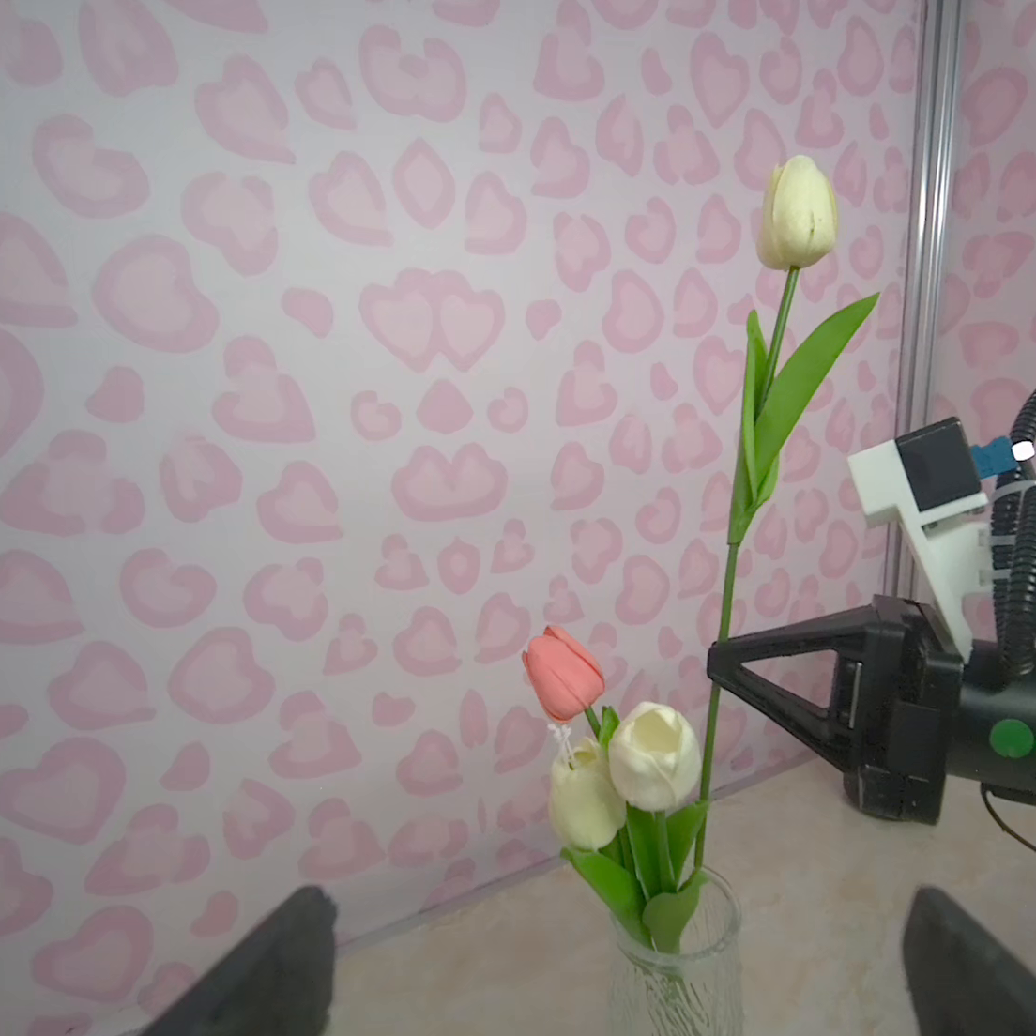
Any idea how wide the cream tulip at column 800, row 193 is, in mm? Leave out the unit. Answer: 33
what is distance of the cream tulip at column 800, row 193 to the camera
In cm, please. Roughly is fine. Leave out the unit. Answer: 28
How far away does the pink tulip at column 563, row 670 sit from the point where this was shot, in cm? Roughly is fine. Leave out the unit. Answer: 33
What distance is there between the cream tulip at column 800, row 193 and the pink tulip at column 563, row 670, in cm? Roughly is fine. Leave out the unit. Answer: 24
